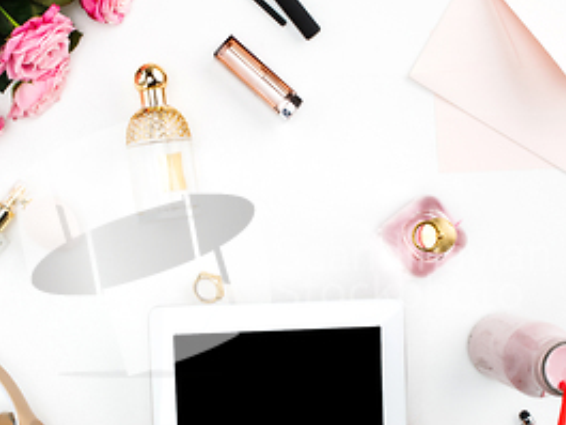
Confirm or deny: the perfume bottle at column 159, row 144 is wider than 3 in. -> Nope
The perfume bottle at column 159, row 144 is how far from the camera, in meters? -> 0.65 m
